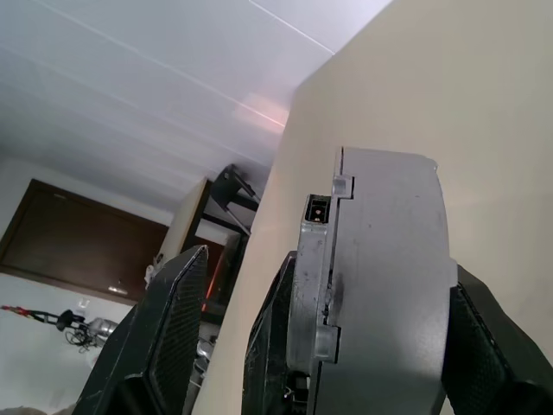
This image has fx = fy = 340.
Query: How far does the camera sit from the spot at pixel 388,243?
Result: 7.4 cm.
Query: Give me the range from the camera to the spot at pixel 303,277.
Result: 7.2 cm.
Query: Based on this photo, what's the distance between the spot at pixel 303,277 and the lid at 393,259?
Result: 1.9 cm.
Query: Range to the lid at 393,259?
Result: 7.2 cm.
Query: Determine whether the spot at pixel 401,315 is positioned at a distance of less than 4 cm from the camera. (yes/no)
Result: No.
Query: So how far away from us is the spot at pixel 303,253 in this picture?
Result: 7.5 cm.
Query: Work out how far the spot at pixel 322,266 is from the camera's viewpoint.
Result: 7.2 cm.
